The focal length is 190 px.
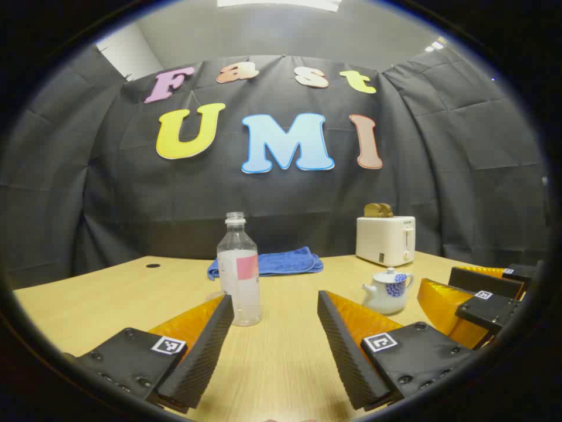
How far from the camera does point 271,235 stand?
0.703 m

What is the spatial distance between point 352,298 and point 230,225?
30.0 cm

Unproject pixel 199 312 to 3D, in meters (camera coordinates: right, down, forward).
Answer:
(-0.055, 0.079, 0.102)

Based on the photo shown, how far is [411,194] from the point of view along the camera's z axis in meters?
0.749

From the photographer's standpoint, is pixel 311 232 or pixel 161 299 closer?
pixel 161 299

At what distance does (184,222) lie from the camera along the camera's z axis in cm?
67.9

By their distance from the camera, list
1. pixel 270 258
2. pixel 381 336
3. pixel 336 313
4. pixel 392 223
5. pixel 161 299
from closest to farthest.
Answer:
pixel 381 336 < pixel 336 313 < pixel 161 299 < pixel 392 223 < pixel 270 258

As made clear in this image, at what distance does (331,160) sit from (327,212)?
0.795 ft

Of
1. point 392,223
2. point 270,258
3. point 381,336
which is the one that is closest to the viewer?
point 381,336

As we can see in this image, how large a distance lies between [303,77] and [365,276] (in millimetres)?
1068

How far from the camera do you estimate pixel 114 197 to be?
2.122 feet

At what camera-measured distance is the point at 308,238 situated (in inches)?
28.10

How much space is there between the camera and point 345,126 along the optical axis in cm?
75.3

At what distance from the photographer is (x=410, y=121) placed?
2.480 feet

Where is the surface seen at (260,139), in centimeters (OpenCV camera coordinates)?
(-8.2, -33.2, 71.5)

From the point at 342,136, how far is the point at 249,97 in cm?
48.7

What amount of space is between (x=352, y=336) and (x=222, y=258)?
0.213 metres

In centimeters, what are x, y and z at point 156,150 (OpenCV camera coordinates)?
(-57.0, -32.3, 68.0)

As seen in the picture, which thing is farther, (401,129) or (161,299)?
(401,129)

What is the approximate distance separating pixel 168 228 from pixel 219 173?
34.2cm

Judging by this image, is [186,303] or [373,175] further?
[373,175]

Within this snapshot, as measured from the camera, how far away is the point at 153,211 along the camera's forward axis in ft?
2.192

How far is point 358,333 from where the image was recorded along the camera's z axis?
7.7 cm
